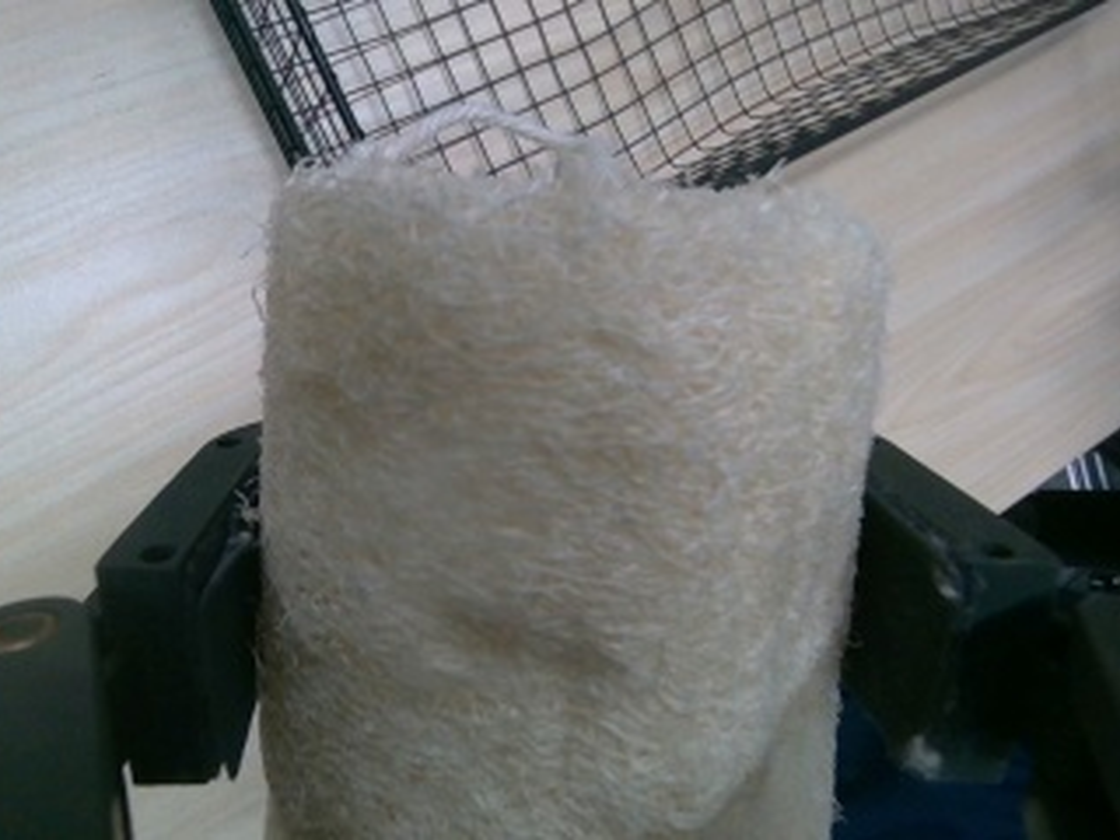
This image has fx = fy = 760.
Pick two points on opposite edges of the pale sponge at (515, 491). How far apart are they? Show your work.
Actual span ≈ 5.7 cm
Edges: (264, 491), (859, 491)
Span in pixels = 859 - 264 = 595 px
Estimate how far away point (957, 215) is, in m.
0.331
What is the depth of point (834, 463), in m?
0.068
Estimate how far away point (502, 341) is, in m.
0.061
